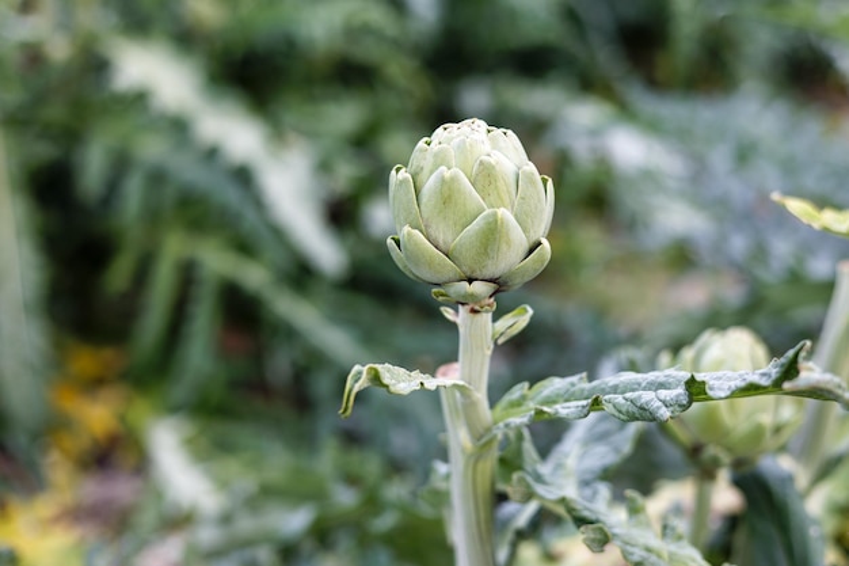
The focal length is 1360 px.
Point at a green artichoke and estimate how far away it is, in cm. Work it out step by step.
Location: (471, 212)
Endpoints: (463, 121), (479, 302)
Size in the image = sqrt((479 - 463)**2 + (302 - 121)**2) = 182 px
Actual size ~ 9.9 cm
Distance from the camera = focal length * actual size / size in the image = 1360 * 9.9 / 182 = 74.0 cm
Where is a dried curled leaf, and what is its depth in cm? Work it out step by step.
Location: (391, 382)
Endpoints: (345, 386), (468, 386)
Size in the image = 468 - 345 = 123 px
Actual size ~ 6.7 cm
Distance from the camera = focal length * actual size / size in the image = 1360 * 6.7 / 123 = 74.1 cm
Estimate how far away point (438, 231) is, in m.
0.743
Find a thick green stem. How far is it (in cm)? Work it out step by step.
Location: (701, 509)
Endpoints: (699, 549), (705, 471)
Size in the image = sqrt((705 - 699)**2 + (549 - 471)**2) = 78 px
Actual size ~ 5.5 cm
Distance from the camera = focal length * actual size / size in the image = 1360 * 5.5 / 78 = 95.9 cm
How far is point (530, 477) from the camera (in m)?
0.853
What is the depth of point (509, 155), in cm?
75.0
